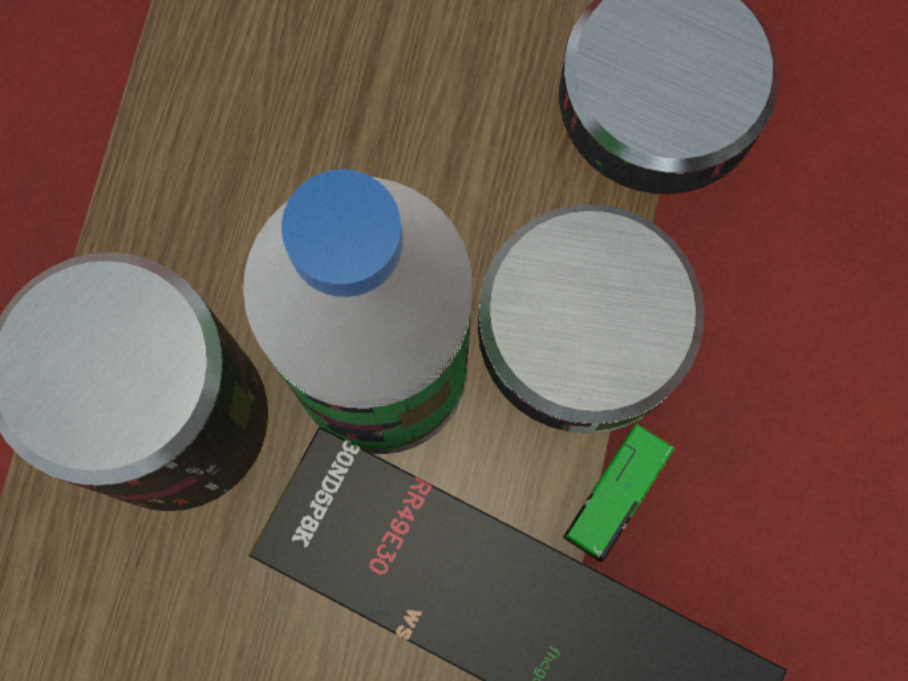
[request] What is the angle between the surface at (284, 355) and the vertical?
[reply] 29°
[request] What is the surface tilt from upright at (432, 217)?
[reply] 29°
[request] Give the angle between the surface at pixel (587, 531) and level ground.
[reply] 0°
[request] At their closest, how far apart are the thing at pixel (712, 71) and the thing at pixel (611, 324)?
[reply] 0.7 in
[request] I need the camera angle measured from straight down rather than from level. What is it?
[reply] 12°
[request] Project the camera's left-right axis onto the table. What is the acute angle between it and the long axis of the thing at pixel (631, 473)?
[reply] 57°
